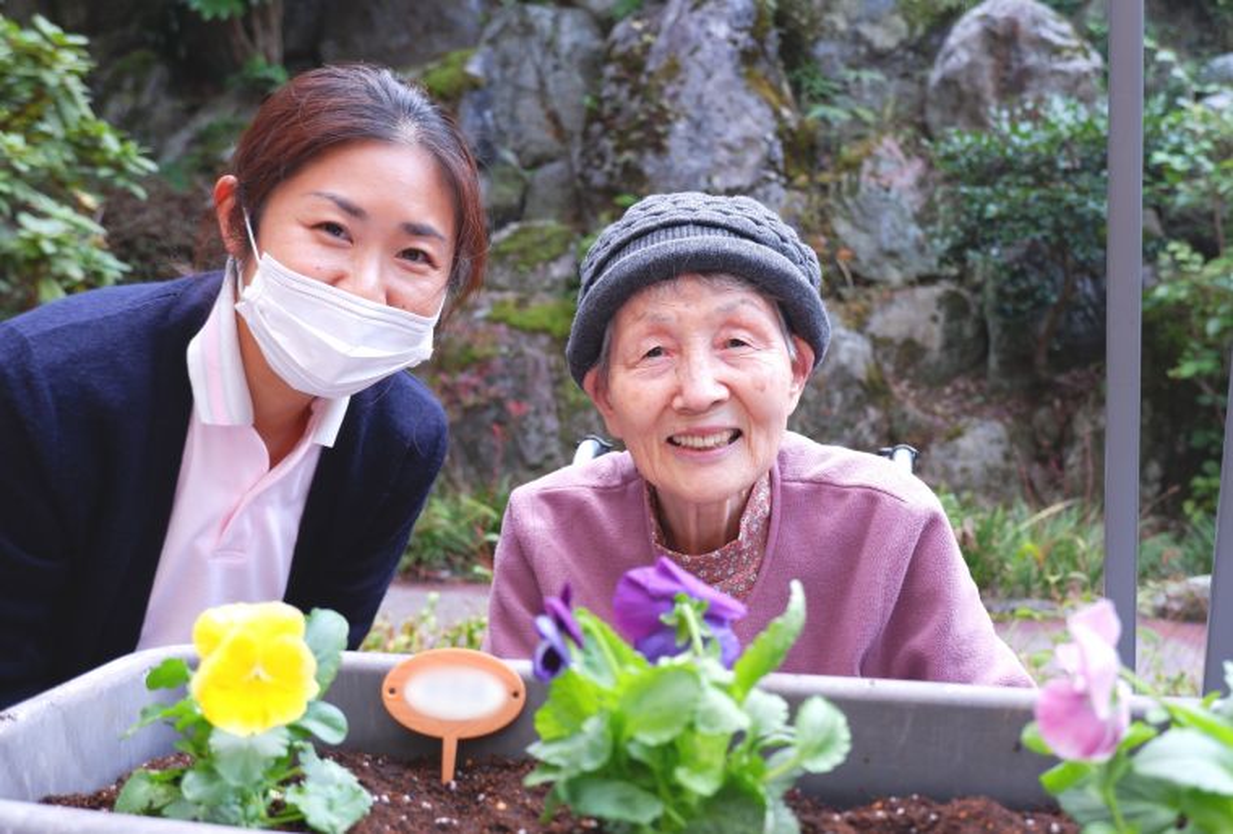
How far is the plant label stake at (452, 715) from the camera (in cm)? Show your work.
Edges: (381, 685), (525, 700)
Actual size ~ 12.3 cm
Size in the image = sqrt((525 - 381)**2 + (700 - 685)**2) = 145 px
Focal length ~ 1280 px
Depth = focal length * actual size / size in the image = 1280 * 12.3 / 145 = 108.6 cm
